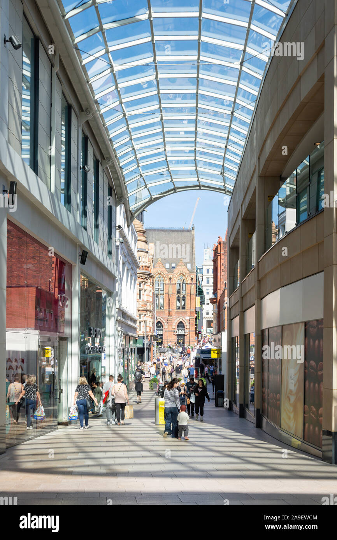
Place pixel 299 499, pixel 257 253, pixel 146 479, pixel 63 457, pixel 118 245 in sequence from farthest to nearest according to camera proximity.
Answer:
pixel 118 245, pixel 257 253, pixel 63 457, pixel 146 479, pixel 299 499

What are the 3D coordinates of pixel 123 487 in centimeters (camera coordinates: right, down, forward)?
(-62, 297, 805)

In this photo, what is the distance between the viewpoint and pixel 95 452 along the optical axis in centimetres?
1170

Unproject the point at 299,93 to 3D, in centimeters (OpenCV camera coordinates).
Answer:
(285, -386, 1287)

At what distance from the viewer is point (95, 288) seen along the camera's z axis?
943 inches

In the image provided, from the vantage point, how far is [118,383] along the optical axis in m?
17.3

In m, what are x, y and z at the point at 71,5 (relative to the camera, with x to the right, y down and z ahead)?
(-2.39, -6.49, 14.47)

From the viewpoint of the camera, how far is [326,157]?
1062 centimetres

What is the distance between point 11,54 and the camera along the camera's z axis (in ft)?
38.2

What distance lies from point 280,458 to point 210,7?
12.6 meters

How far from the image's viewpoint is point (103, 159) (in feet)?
84.4

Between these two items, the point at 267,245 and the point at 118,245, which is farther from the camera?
the point at 118,245

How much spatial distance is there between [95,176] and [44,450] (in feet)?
47.9

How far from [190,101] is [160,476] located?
57.2 ft

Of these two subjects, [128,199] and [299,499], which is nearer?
[299,499]

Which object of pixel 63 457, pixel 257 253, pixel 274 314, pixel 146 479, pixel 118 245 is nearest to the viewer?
pixel 146 479

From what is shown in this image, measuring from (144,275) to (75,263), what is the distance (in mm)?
49367

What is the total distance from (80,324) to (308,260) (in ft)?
31.4

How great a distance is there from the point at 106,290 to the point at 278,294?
43.2 feet

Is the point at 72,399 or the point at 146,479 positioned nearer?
the point at 146,479

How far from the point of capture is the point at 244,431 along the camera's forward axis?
656 inches

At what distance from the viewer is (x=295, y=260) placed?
1351cm

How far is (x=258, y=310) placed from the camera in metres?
19.0
